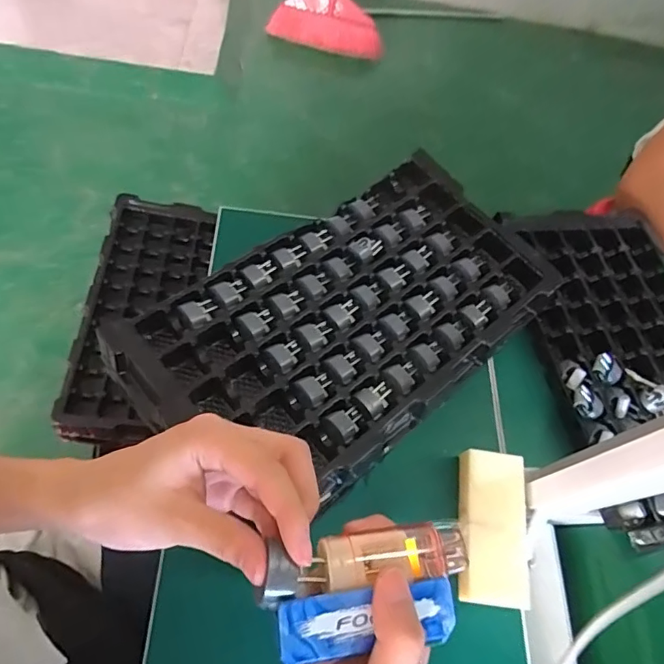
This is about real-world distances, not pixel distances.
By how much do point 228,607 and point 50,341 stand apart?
1.046m

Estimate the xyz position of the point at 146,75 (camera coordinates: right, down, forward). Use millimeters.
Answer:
(-632, -874, 1715)

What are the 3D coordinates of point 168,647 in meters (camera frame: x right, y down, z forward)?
(-0.124, 0.241, 0.384)

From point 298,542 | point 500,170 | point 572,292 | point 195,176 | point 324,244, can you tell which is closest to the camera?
point 298,542

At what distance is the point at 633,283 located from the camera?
57.8 centimetres

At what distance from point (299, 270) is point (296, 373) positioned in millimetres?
98

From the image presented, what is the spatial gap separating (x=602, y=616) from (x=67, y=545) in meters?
0.455

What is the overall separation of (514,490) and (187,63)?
6.301 feet

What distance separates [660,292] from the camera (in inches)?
22.85

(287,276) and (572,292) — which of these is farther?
(572,292)

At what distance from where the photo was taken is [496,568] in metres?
0.408

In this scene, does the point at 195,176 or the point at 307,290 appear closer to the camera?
the point at 307,290

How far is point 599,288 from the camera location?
562 millimetres

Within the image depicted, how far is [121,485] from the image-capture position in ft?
0.764

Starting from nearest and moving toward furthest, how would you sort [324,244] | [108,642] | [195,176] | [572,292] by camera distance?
[108,642], [324,244], [572,292], [195,176]

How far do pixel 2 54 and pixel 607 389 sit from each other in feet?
6.872

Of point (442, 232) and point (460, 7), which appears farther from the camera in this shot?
point (460, 7)

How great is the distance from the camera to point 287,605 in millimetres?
210

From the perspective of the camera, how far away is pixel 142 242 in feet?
2.540

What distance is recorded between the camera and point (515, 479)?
17.02 inches

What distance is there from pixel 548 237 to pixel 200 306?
16.02 inches

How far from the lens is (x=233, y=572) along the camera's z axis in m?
0.409

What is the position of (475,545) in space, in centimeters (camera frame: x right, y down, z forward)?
(11.8, 17.5, 41.4)
